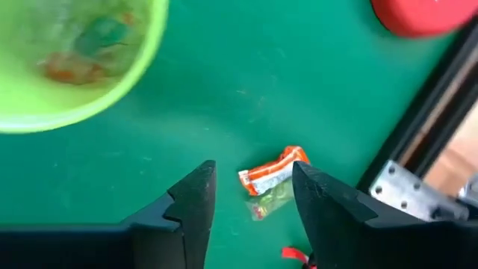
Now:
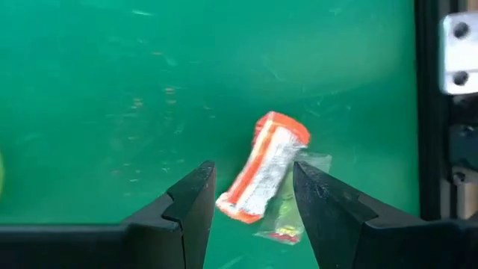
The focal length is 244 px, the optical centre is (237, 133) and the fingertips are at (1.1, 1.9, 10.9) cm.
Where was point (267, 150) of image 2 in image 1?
[289, 164]
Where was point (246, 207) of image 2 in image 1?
[258, 184]
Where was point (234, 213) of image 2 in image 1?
[245, 183]
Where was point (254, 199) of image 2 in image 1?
[265, 183]
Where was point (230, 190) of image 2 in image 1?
[253, 171]
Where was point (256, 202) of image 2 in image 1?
[264, 185]
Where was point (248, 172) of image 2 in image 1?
[272, 168]
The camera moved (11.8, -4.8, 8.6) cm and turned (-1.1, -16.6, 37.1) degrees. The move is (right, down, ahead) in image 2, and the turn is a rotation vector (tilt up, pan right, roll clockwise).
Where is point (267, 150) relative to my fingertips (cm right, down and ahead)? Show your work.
Match in image 1: (289, 164)
Lens distortion: small
Corrected for the turn = (289, 164) rotated by (1.1, 16.6, -37.1) degrees = (373, 97)
Parallax in x = 373 - 267 = 106 px
Pixels from centre = 373 - 237 = 136 px
Depth = (focal length * move right - pixels from centre * move ahead) / parallax = (244 * 11.8 - 136 * 8.6) / 106 = (2879.2 - 1169.6) / 106 = 1709.6 / 106 = 16.1 cm
Right of the camera = (x - centre x) * depth / focal length = (267 - 237) * 16.1 / 244 = 2.0 cm
Down from the camera = (y - centre y) * depth / focal length = (150 - 133) * 16.1 / 244 = 1.1 cm
Offset = (right, down, depth) - fingertips = (2.0, 1.1, 16.1) - (1.1, 1.9, 10.9) = (0.9, -0.8, 5.2) cm
Between the fingers? no
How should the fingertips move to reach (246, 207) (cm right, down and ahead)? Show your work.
Match in image 1: (258, 184)
Lens distortion: small
Corrected for the turn = (258, 184) rotated by (1.1, 16.6, -37.1) degrees = (356, 135)
Parallax in x = 356 - 246 = 110 px
Pixels from centre = 356 - 237 = 119 px
Depth = (focal length * move right - pixels from centre * move ahead) / parallax = (244 * 11.8 - 119 * 8.6) / 110 = (2879.2 - 1023.4) / 110 = 1855.8 / 110 = 16.9 cm
Right of the camera = (x - centre x) * depth / focal length = (246 - 237) * 16.9 / 244 = 0.6 cm
Down from the camera = (y - centre y) * depth / focal length = (207 - 133) * 16.9 / 244 = 5.1 cm
Offset = (right, down, depth) - fingertips = (0.6, 5.1, 16.9) - (1.1, 1.9, 10.9) = (-0.5, 3.2, 6.0) cm
Between the fingers? no
